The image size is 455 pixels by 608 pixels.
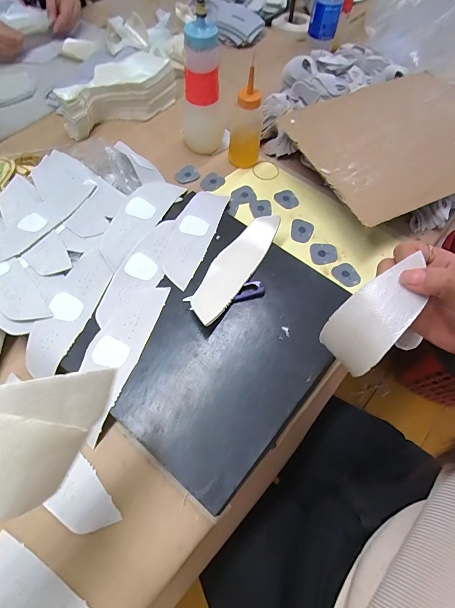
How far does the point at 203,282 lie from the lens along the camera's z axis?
0.43m

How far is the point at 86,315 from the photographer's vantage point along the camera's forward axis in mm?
413

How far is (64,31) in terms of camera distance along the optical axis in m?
0.75

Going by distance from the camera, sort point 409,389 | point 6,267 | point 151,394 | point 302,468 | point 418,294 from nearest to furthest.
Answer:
point 418,294, point 151,394, point 6,267, point 302,468, point 409,389

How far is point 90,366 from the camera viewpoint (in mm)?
385

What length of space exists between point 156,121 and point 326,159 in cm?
31.5

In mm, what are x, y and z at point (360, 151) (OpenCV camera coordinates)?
(199, -227, 511)

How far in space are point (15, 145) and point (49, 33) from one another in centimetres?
32.7

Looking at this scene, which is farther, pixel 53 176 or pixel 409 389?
pixel 409 389

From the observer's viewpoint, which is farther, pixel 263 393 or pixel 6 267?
pixel 6 267

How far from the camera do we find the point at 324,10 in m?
0.73

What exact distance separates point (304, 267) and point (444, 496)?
287 millimetres

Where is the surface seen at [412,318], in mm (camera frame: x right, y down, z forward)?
(144, 11, 266)

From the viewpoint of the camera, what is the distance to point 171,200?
1.680 feet

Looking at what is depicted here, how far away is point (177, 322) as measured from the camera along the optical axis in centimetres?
41.5

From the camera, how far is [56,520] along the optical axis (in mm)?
333

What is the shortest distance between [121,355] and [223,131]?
421mm

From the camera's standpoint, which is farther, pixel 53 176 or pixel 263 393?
pixel 53 176

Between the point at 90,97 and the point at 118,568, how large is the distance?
64.8 centimetres

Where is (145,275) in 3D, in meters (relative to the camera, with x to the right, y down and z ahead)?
(-0.105, -0.037, 0.440)

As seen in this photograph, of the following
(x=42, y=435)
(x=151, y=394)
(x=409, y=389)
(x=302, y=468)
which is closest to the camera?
(x=42, y=435)

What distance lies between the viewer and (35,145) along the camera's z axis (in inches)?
23.67

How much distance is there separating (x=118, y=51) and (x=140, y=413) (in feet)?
2.35
